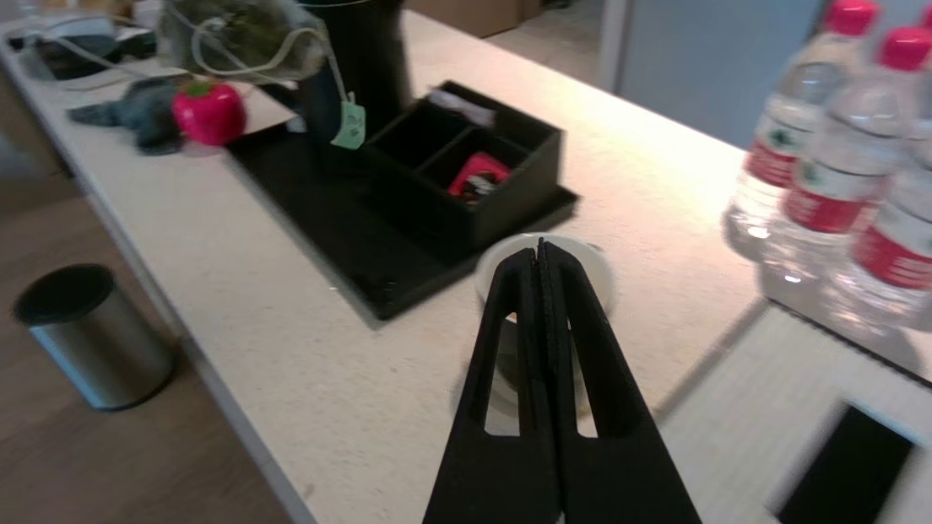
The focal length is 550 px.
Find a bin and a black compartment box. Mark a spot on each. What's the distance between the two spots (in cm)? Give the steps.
Bin: at (93, 335), depth ≈ 128.8 cm
Black compartment box: at (491, 202), depth ≈ 47.5 cm
Gap in the image plane ≈ 97.0 cm
Depth gap = 128.8 - 47.5 = 81.3 cm
Total distance = √(gap in the image plane² + depth gap²) = √(97.0² + 81.3²) = 126.6 cm
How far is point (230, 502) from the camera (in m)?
1.25
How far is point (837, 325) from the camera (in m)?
0.44
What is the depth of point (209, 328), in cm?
45.0
